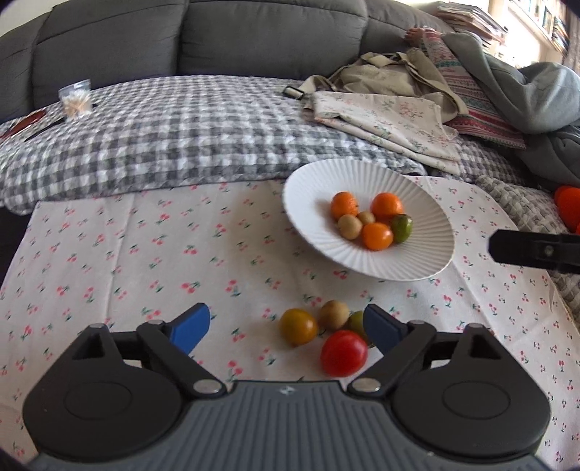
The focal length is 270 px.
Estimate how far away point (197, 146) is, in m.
0.351
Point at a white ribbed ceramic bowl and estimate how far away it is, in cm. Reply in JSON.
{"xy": [311, 188], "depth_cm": 33.4}
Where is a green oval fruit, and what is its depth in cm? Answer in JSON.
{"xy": [401, 224], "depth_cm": 29.4}
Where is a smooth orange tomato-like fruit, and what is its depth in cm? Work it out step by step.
Location: (377, 236)
Endpoints: (374, 222), (380, 250)
Size in the image = √((380 - 374)² + (250 - 222)²) = 29 px
Actual size ≈ 3.2 cm
Depth = focal length × actual size / size in the image = 270 × 3.2 / 29 = 29.8 cm
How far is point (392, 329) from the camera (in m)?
0.102
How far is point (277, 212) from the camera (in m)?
0.336
